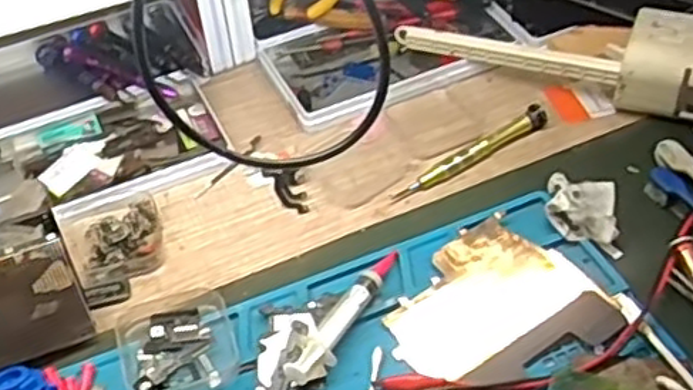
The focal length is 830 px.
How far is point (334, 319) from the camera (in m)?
0.460
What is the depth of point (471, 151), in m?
0.552
